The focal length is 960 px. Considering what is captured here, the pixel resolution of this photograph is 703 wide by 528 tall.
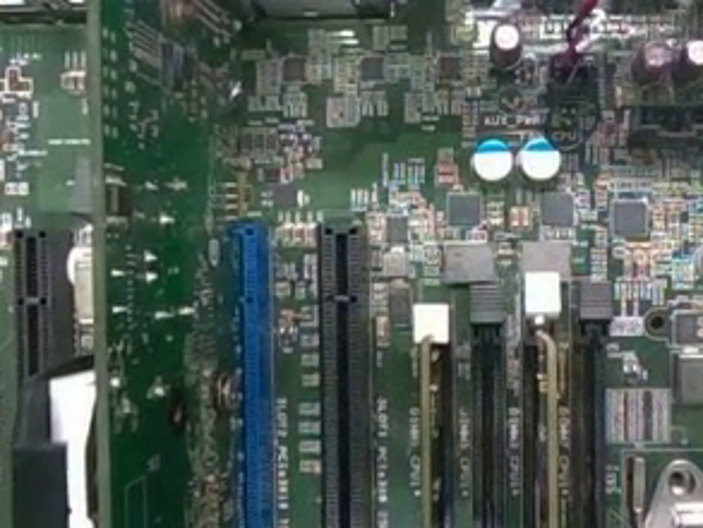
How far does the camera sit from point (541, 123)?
7.50 inches

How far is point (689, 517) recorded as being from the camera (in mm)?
181

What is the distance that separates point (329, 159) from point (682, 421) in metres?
0.089

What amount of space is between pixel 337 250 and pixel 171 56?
0.174 feet

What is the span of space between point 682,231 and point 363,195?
65mm

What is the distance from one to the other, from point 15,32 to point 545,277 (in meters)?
0.121

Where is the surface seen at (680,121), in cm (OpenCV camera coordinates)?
(6.3, -2.7, 17.6)

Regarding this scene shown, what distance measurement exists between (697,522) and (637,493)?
1.3cm

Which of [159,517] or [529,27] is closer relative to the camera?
[159,517]

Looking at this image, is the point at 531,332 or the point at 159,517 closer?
the point at 159,517

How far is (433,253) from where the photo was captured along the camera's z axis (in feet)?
0.636

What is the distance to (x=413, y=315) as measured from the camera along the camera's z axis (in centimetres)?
19.4

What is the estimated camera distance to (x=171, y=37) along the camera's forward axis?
6.06 inches

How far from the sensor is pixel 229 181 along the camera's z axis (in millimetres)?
182

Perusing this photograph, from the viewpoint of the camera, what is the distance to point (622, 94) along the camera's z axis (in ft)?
0.614

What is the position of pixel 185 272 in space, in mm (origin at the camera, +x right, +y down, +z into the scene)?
(-26, 1, 158)

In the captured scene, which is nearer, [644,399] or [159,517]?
[159,517]

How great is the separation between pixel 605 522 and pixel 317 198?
88mm

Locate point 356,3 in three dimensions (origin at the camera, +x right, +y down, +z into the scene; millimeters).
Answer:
(1, -51, 190)

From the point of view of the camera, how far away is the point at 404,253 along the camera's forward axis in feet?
0.636

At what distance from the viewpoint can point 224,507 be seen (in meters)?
0.175
